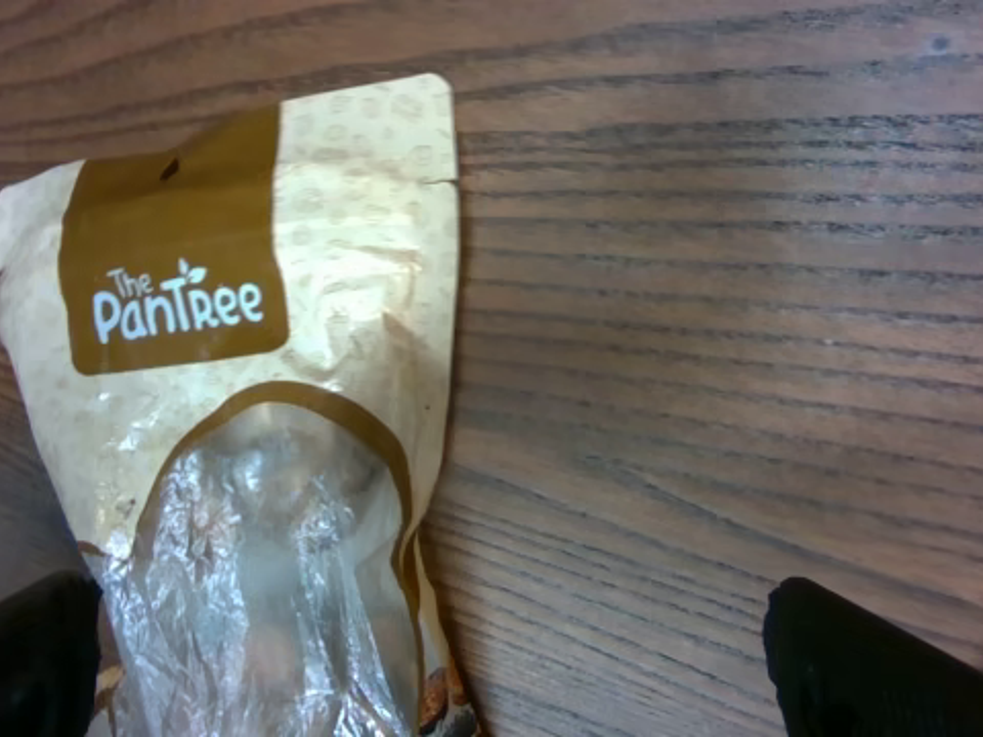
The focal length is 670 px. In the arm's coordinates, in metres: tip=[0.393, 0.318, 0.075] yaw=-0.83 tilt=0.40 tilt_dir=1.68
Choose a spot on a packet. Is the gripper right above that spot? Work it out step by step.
Packet: at (230, 267)
Going straight down, the gripper lands at: (552, 444)
Error right in the image ≈ -0.074 m
Error up in the image ≈ 0.045 m
Image right, in the arm's axes = (cos(yaw), sin(yaw)) = (cos(-0.83), sin(-0.83)) = (0.675, -0.738)
Image up, in the arm's axes = (-sin(yaw), cos(yaw)) = (0.738, 0.675)
Move = error right × image right + error up × image up = -0.074 × (0.675, -0.738) + 0.045 × (0.738, 0.675) = (-0.017, 0.085) m
Target = tip + move = (0.393, 0.318) + (-0.017, 0.085) = (0.376, 0.403) m
Length of the move = √((-0.017)² + 0.085²) = 0.087 m
Lined up (within 0.02 m)? 0.087 ≥ 0.02, so no
